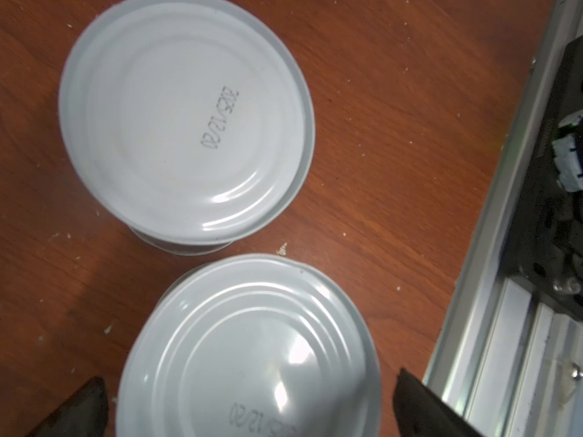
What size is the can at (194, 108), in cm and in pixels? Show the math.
Actual size ≈ 7.5 cm
Edge pixels: (99, 201), (273, 33)
Size in the image = √((273 − 99)² + (201 − 33)²) = 242 px
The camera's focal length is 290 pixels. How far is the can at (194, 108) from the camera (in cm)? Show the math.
Depth = focal length × actual size / size in the image = 290 × 7.5 / 242 = 9.0 cm
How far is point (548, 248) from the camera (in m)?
0.189
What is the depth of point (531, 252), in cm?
18.5
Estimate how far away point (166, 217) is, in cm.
8.2
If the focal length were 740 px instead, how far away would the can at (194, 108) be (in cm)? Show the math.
Depth = focal length × actual size / size in the image = 740 × 7.5 / 242 = 22.9 cm
